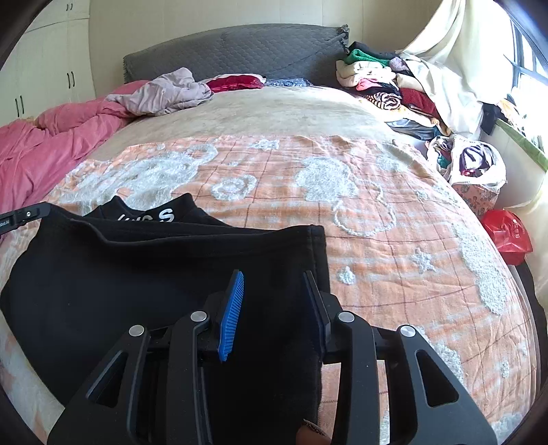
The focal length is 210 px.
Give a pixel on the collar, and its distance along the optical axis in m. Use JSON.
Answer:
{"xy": [161, 216], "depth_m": 0.215}

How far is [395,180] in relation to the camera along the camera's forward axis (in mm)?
301

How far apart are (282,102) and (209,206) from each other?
0.729 metres

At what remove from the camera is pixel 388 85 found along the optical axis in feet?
3.270

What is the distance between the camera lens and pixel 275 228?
223 millimetres

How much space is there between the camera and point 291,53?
1.314m

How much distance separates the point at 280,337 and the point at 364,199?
0.209 metres

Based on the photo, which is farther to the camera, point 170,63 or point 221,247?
point 170,63

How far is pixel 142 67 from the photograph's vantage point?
1.333 metres

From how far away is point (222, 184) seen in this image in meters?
0.296

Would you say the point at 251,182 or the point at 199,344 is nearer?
the point at 199,344

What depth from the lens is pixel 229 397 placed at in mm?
104

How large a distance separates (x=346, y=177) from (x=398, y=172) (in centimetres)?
11.4

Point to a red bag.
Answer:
[507,236]

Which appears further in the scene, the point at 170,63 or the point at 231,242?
the point at 170,63

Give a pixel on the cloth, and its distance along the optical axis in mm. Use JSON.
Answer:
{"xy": [137, 281], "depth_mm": 169}

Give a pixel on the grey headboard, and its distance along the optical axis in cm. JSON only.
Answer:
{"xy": [240, 48], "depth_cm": 130.6}

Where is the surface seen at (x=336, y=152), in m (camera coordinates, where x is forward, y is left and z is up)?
(0.375, -0.124, 0.138)

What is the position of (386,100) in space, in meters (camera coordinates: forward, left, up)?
(1.009, -0.720, 0.780)

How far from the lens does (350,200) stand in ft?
0.850

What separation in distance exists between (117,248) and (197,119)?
24.57 inches
